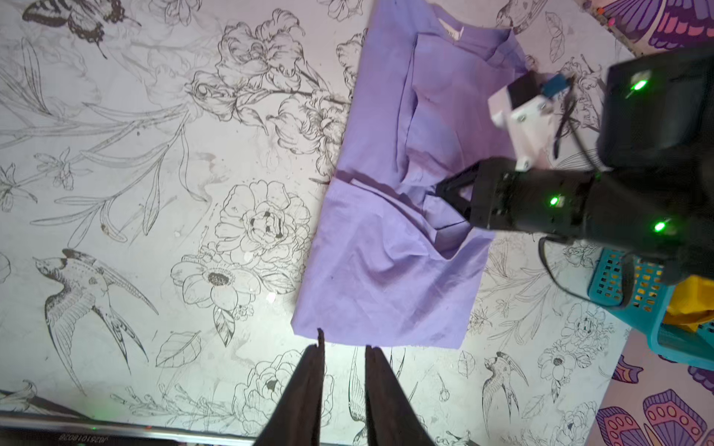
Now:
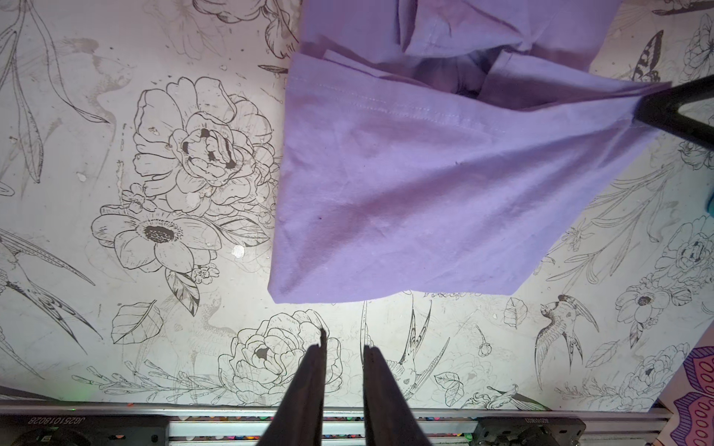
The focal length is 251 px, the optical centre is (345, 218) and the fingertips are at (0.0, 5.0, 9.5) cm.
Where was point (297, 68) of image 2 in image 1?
[334, 186]
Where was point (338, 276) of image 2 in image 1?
[339, 322]
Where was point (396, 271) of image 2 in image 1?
[378, 325]
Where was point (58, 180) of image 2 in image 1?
[160, 235]
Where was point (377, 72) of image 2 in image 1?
[381, 193]
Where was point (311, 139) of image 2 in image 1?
[336, 227]
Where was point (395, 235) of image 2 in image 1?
[379, 298]
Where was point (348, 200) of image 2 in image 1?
[351, 268]
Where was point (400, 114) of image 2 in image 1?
[390, 220]
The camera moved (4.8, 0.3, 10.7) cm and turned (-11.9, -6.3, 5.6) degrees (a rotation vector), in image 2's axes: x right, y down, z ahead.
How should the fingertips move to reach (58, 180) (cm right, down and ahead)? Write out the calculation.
Same point in image 1: (160, 235)
Lens distortion: small
Corrected for the turn = (160, 235) rotated by (11.9, 6.3, -5.6) degrees = (199, 199)
Parallax in x = 199 - 58 = 141 px
Pixels from centre = 199 - 345 = -146 px
Depth = (focal length * move right - pixels from centre * move ahead) / parallax = (251 * 4.8 - (-146) * 10.7) / 141 = (1204.8 - (-1562.2)) / 141 = 2767 / 141 = 19.6 cm
Right of the camera: about -22.5 cm
Down from the camera: about -2.8 cm
Offset = (right, down, depth) - fingertips = (-22.5, -2.8, 19.6) - (0.0, 5.0, 9.5) = (-22.5, -7.8, 10.1) cm
Would the fingertips close on that exact spot? no
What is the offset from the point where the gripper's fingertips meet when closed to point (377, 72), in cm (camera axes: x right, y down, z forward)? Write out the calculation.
Same point in image 1: (381, 193)
Lens distortion: small, but non-square pixels can throw off triangulation
Depth: about 18.3 cm
Right of the camera: about 2.3 cm
Down from the camera: about -10.0 cm
Offset = (right, down, depth) - fingertips = (2.3, -10.0, 18.3) - (0.0, 5.0, 9.5) = (2.3, -15.0, 8.8) cm
Would the fingertips close on that exact spot? no
